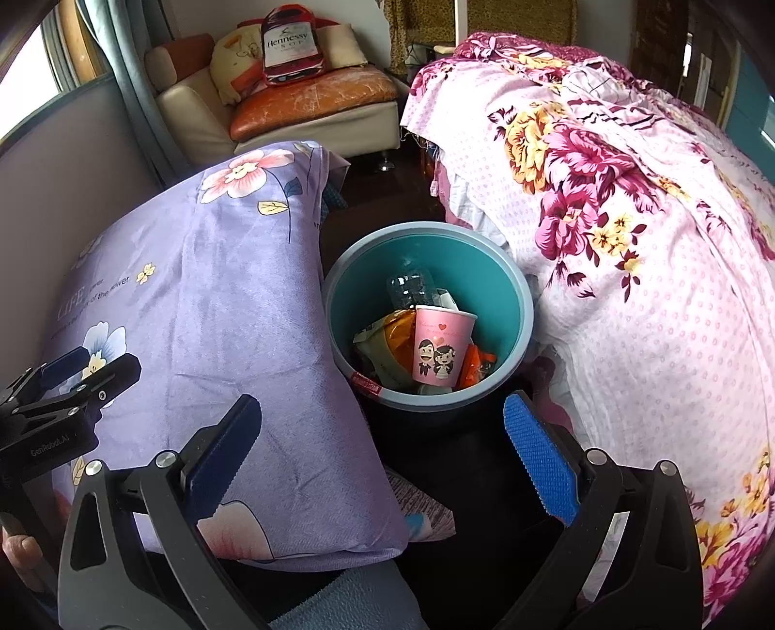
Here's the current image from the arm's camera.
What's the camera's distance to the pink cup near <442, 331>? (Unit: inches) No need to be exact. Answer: Looks like 12 inches.
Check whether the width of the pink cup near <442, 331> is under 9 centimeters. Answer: Yes
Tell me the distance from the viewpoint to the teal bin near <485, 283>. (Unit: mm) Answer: Roughly 380 millimeters from the viewpoint.
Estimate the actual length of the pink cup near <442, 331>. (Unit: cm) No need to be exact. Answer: It's about 8 centimeters long.
